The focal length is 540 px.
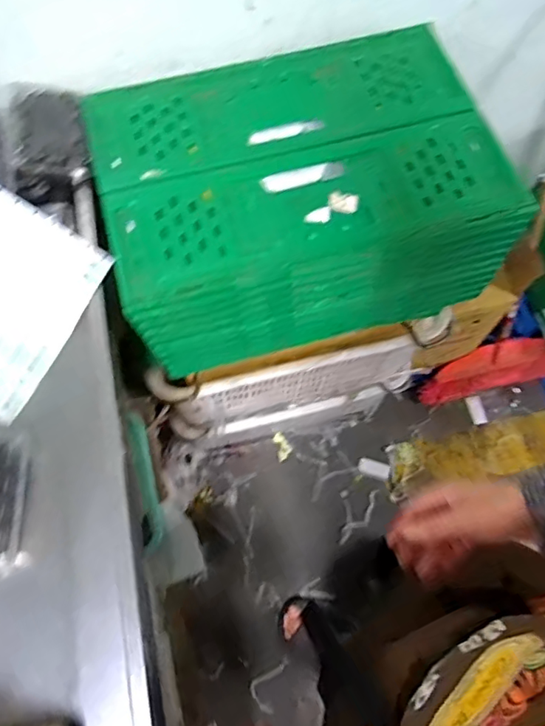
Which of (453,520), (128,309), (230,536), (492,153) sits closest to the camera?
(453,520)

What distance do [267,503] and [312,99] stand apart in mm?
1003

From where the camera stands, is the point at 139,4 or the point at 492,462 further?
the point at 492,462

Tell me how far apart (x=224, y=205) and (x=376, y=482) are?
978 millimetres

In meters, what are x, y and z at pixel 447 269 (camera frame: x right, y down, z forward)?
(0.285, -0.155, 0.894)

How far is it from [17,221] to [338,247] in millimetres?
460

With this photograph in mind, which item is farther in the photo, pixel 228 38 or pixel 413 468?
pixel 413 468

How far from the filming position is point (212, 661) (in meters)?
1.34

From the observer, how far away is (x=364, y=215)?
0.78 m

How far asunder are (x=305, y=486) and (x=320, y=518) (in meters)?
0.11

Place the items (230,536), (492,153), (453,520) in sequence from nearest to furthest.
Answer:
(453,520)
(492,153)
(230,536)

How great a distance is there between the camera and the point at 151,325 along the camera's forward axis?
0.77 m

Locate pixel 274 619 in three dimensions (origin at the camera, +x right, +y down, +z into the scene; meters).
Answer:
(0.002, 0.640, 1.374)

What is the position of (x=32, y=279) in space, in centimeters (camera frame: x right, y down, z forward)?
(-35.0, -12.2, 75.8)

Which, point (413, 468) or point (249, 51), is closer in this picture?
point (249, 51)

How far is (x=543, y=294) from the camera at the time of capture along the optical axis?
1.45 metres

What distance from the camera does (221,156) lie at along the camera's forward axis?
0.80m

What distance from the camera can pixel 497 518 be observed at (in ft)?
1.60

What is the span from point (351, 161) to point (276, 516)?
37.90 inches

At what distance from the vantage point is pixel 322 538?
1452 millimetres

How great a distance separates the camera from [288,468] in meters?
1.56

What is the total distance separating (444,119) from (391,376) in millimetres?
635

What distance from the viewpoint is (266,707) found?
4.260 ft
